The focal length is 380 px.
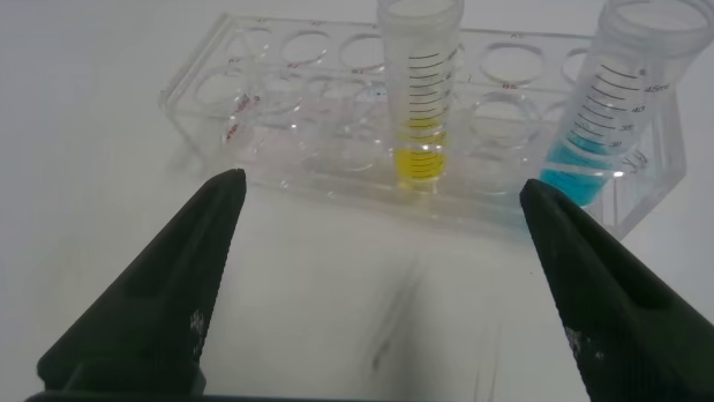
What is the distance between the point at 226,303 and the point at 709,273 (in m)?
0.254

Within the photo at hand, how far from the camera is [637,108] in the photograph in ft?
0.438

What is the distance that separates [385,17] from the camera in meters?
0.131

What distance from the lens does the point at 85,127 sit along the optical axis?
0.304 metres

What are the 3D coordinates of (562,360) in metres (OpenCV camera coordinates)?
(0.097, 0.076, 0.177)

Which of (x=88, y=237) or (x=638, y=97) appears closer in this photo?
(x=638, y=97)

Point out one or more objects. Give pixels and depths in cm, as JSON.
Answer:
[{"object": "tube rack", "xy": [320, 118], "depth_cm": 22.6}]

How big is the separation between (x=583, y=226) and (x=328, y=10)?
320mm

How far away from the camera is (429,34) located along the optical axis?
131 mm

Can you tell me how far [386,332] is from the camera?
19.3 cm

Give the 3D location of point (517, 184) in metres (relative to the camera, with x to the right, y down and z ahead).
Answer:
(0.086, -0.009, 0.203)

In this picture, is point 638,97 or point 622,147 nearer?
point 638,97

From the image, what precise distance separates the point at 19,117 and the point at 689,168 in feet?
1.661

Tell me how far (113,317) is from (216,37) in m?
0.332

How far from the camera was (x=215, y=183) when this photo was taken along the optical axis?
0.107 metres

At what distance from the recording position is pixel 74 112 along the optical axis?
31.7 centimetres

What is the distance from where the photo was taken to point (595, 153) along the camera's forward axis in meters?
0.156

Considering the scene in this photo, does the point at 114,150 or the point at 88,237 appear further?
the point at 114,150
